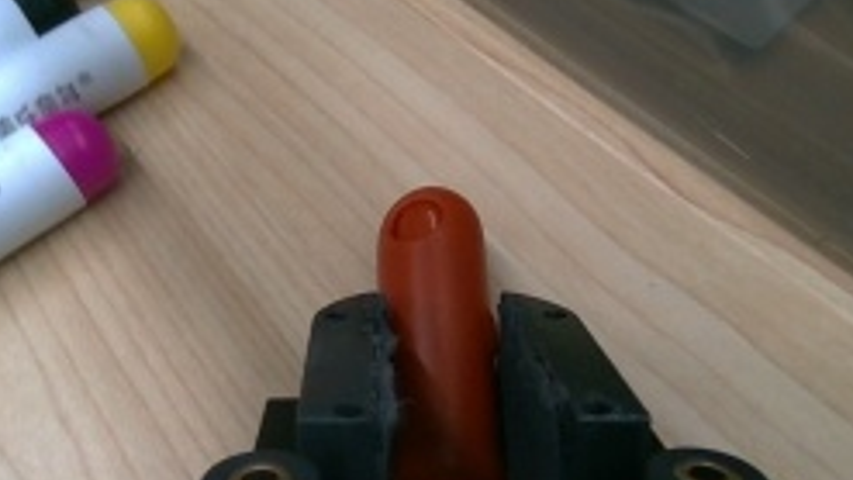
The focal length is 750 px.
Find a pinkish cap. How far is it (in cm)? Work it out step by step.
Pixel: (77, 139)
Edges: (62, 116), (110, 183)
Apparent size = sqrt((110 - 62)**2 + (183 - 116)**2) = 82 px
Real size ~ 1.3 cm
Distance = focal length * real size / apparent size = 750 * 1.3 / 82 = 11.9 cm
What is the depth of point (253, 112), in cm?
13.8
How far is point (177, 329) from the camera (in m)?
0.119
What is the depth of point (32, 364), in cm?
11.7
